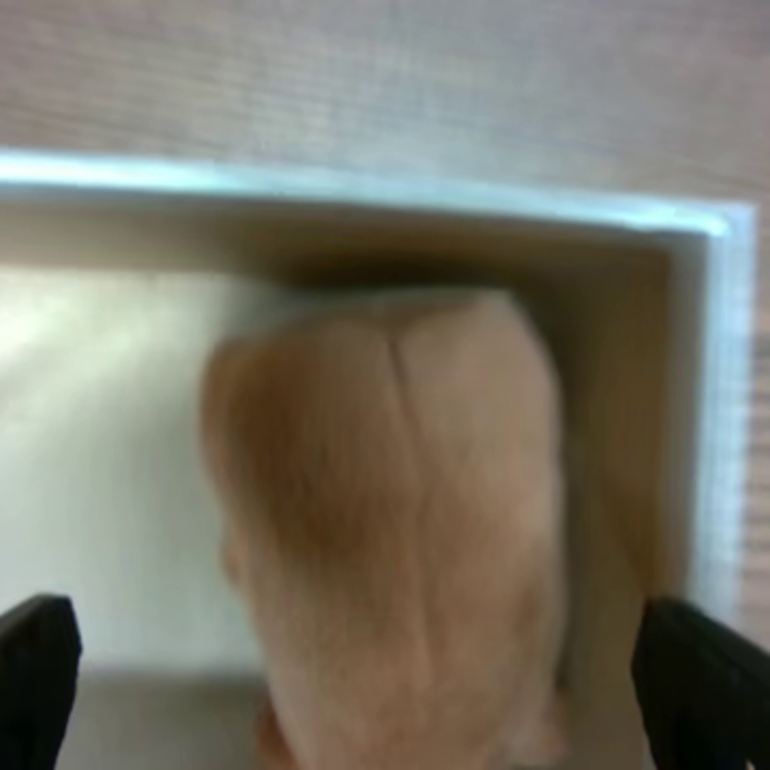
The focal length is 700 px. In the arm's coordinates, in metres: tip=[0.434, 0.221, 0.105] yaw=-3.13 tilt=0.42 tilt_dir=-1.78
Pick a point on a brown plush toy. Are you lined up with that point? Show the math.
Brown plush toy: pixel (381, 420)
Spot straight below the gripper: (324, 559)
Error right in the picture ≈ 0.010 m
Error up in the picture ≈ 0.027 m
Picture right, in the arm's axes = (cos(yaw), sin(yaw)) = (cos(-3.13), sin(-3.13)) = (-1.000, -0.012)
Picture up, in the arm's axes = (-sin(yaw), cos(yaw)) = (0.012, -1.000)
Move = error right × picture right + error up × picture up = 0.010 × (-1.000, -0.012) + 0.027 × (0.012, -1.000) = (-0.010, -0.027) m
New position = tip + move = (0.434, 0.221) + (-0.010, -0.027) = (0.424, 0.194) m
Distance to move = √((-0.010)² + (-0.027)²) = 0.029 m
Lined up (within 0.02 m)? 0.029 ≥ 0.02, so no
